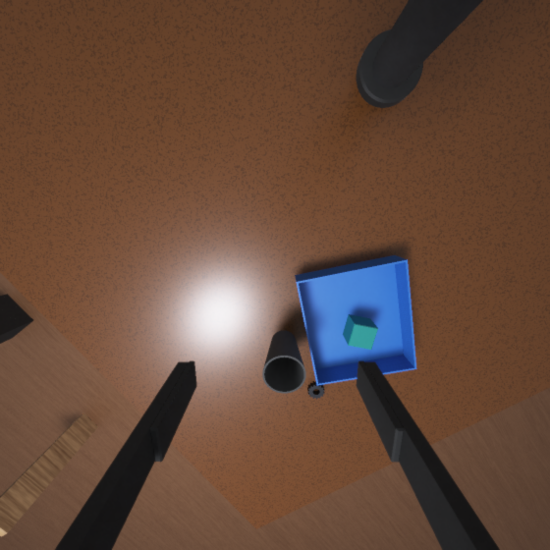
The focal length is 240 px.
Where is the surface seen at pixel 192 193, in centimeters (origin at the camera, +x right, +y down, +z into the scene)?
(-14.0, -13.8, 41.5)

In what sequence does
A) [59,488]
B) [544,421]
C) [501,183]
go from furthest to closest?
[59,488] → [544,421] → [501,183]

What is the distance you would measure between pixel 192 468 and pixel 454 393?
166.3cm

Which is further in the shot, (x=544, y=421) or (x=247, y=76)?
(x=544, y=421)

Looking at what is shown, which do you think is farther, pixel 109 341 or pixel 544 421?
pixel 544 421

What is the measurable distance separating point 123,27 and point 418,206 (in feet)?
1.746

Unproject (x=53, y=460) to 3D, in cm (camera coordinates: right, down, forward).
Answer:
(-109.7, 91.7, 120.5)

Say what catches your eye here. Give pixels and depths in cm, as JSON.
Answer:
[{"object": "gear", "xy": [315, 393], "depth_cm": 49.9}, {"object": "cup", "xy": [284, 368], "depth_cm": 43.7}, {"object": "tray", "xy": [363, 301], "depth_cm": 45.1}, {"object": "cube", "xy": [359, 332], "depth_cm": 42.1}]

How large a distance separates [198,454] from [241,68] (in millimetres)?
756

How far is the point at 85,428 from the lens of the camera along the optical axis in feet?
4.576

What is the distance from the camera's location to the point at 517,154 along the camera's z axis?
0.387m

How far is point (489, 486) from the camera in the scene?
1.493m

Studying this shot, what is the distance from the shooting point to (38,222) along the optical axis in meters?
0.434

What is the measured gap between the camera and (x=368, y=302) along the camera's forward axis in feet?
1.483

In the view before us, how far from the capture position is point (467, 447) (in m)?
1.424

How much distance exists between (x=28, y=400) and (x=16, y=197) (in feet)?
5.408

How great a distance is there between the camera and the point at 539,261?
428mm

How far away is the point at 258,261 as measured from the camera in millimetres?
441
